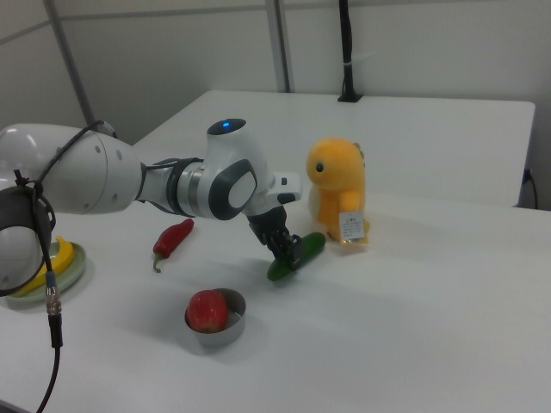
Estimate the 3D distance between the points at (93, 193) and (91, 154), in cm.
4.8
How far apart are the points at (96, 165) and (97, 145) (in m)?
0.03
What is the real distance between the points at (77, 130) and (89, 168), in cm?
5.6
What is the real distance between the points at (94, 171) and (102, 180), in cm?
1.7
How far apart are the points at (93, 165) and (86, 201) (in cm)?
4.7
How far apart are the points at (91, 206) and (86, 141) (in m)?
0.08
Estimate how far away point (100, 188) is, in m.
0.65
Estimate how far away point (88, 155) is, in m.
0.63
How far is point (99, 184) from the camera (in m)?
0.64
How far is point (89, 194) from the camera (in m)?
0.64
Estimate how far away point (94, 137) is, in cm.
65.5
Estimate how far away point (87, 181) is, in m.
0.63
